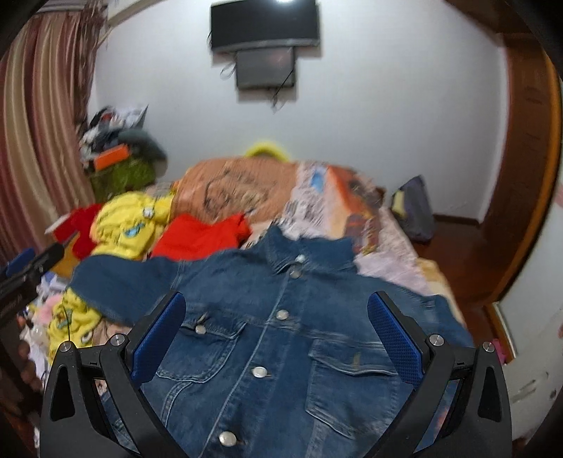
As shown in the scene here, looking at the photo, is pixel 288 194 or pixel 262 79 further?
pixel 262 79

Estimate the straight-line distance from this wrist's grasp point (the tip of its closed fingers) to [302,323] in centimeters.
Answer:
20.1

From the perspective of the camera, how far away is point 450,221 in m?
1.55

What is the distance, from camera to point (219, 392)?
18.9 centimetres

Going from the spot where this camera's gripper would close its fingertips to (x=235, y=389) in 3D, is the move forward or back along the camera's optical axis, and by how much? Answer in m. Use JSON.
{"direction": "forward", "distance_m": 0.064}

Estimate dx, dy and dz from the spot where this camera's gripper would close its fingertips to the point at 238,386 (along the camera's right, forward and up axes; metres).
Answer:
(-0.042, 0.070, -0.136)

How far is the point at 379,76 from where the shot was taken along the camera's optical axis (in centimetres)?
106.2

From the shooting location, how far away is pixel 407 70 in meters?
0.97

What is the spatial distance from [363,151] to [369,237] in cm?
109.7

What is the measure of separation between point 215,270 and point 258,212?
0.30 meters

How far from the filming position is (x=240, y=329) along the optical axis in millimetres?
288

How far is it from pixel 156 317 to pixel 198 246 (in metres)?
0.47

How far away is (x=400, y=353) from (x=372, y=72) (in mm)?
1619

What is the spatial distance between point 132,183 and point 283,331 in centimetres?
166.3

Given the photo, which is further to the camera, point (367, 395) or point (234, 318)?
point (234, 318)

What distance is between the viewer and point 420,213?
1298 mm

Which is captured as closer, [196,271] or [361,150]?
[196,271]

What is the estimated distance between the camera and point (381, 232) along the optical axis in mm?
585

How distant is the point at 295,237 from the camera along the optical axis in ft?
1.61

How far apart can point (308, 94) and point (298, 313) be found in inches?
55.64

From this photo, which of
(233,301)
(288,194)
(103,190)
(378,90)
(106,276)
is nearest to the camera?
(233,301)

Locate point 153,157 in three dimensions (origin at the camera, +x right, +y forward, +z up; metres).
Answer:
(-1.022, 1.546, 0.637)

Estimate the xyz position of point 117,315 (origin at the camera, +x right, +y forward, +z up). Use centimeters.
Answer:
(-31.8, 33.3, -16.6)

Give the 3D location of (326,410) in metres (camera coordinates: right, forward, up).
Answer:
(0.056, 0.170, -0.190)

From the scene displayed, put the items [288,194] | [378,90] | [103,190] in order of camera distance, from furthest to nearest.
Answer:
[103,190], [378,90], [288,194]

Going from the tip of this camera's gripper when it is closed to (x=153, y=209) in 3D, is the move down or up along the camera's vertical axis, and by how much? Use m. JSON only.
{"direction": "up", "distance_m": 0.114}

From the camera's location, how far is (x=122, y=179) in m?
1.29
